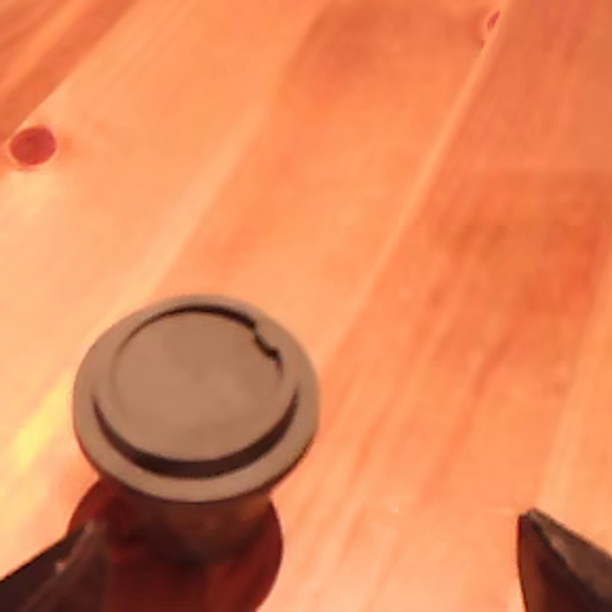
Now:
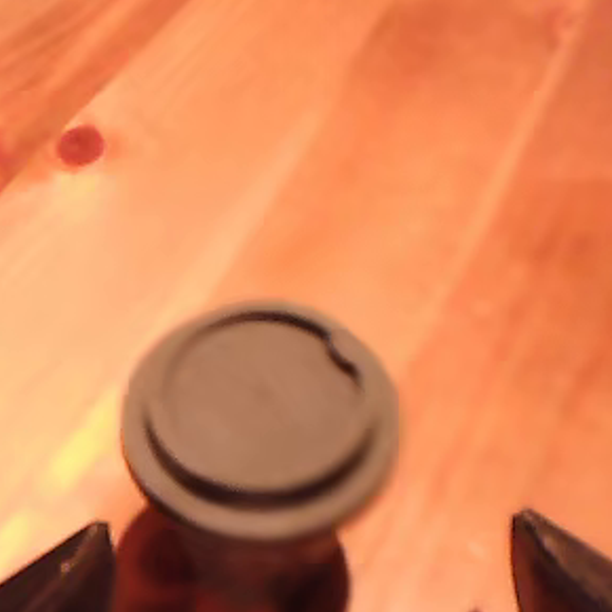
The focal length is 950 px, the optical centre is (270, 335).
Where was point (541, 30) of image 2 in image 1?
[466, 29]
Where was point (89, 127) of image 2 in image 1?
[42, 127]
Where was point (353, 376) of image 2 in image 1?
[276, 360]
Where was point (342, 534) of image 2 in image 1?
[274, 498]
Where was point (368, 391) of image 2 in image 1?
[289, 372]
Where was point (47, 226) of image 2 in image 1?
[4, 223]
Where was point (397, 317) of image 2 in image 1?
[328, 303]
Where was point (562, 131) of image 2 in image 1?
[482, 127]
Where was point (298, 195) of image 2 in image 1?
[238, 189]
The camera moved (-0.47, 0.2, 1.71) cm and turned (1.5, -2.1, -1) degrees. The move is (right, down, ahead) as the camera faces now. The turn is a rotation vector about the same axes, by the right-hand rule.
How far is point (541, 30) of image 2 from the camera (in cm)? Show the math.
Same point in image 1: (466, 29)
Lens distortion: small
With the camera's turn undone = (466, 29) rotated by (-1.5, 2.1, 1) degrees = (506, 58)
Shift in x = 506 - 541 = -35 px
Pixels from centre = 506 - 270 = 236 px
Depth = (focal length × move right - pixels from centre × move ahead) / shift = (950 × (-0.47) - 236 × 1.71) / (-35) = (-446.5 - 403.56) / (-35) = -850.06 / (-35) = 24.3 cm
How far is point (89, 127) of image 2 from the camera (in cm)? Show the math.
Same point in image 1: (42, 127)
Lens distortion: small
With the camera's turn undone = (42, 127) rotated by (-1.5, 2.1, 1) degrees = (83, 151)
Shift in y = 151 - 127 = 24 px
Pixels from centre = 151 - 335 = -184 px
Depth = (focal length × move down - pixels from centre × move ahead) / shift = (950 × 0.2 - (-184) × 1.71) / 24 = (190 - (-314.64)) / 24 = 504.64 / 24 = 21.0 cm
